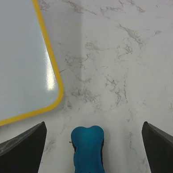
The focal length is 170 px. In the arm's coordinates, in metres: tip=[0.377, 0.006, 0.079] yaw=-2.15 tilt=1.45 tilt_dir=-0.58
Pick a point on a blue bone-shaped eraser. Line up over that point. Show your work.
Blue bone-shaped eraser: pixel (87, 160)
Going straight down, the gripper lands at: (93, 148)
Error right in the image ≈ -0.006 m
Error up in the image ≈ -0.012 m
Image right, in the arm's axes = (cos(yaw), sin(yaw)) = (cos(-2.15), sin(-2.15)) = (-0.547, -0.837)
Image up, in the arm's axes = (-sin(yaw), cos(yaw)) = (0.837, -0.547)
Move = error right · image right + error up · image up = -0.006 · (-0.547, -0.837) + (-0.012) · (0.837, -0.547) = (-0.007, 0.012) m
Goal = tip + move = (0.377, 0.006) + (-0.007, 0.012) = (0.370, 0.018) m
Length of the move = √((-0.007)² + 0.012²) = 0.014 m
Lined up already (within 0.02 m)? 0.014 < 0.02, so yes
